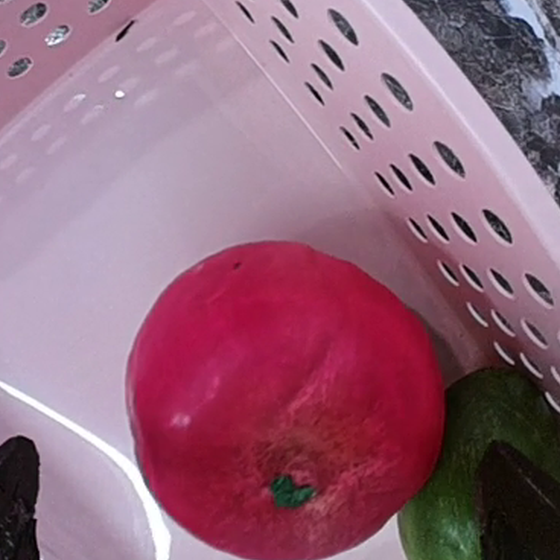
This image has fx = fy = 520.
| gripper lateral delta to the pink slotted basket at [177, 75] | Left: 2.5 cm |
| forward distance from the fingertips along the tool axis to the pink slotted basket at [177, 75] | 9.6 cm |
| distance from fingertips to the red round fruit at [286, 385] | 2.3 cm |
